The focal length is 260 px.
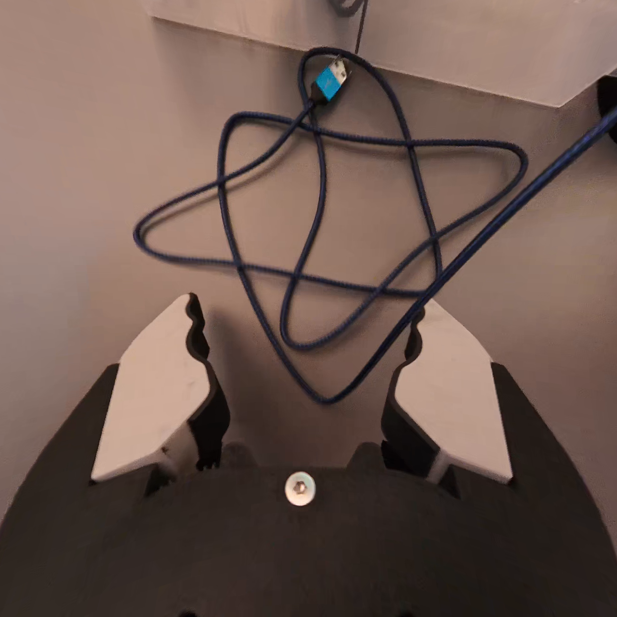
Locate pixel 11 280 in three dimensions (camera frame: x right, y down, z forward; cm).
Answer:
(-17.2, -1.6, 15.0)

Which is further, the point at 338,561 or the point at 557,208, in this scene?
the point at 557,208

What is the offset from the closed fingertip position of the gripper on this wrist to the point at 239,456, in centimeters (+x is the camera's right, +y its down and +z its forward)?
(-1.5, 4.2, -8.6)

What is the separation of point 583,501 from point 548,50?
0.662ft

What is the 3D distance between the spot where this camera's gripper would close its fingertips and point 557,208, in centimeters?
16.3

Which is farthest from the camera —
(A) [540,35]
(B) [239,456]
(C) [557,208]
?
(C) [557,208]

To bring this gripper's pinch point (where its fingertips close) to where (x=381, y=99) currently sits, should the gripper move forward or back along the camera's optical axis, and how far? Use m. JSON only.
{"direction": "forward", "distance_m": 0.019}

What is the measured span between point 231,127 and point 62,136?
10.2 centimetres

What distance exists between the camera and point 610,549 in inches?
1.79

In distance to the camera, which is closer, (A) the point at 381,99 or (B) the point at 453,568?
(B) the point at 453,568

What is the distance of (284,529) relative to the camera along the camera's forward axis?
0.147 ft

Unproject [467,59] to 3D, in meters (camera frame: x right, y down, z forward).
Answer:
(0.090, -0.141, 0.147)

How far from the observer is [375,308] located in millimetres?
153

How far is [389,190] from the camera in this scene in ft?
0.522

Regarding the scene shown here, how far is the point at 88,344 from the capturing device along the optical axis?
0.486ft

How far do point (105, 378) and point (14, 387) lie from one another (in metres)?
0.126

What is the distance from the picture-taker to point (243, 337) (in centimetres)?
15.0

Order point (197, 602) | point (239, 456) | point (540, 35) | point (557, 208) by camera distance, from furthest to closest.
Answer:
point (557, 208) → point (540, 35) → point (239, 456) → point (197, 602)

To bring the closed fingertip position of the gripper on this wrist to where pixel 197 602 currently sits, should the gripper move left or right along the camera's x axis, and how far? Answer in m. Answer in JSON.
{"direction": "left", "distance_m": 0.016}

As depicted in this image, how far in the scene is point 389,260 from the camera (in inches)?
6.12

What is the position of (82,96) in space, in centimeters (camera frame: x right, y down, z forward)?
(-13.9, -13.0, 15.9)

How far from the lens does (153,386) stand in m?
0.075

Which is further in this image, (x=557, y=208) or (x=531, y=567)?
(x=557, y=208)

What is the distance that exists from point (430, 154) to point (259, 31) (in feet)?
0.422

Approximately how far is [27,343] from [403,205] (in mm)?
233

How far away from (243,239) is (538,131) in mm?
196

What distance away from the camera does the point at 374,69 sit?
6.24 inches
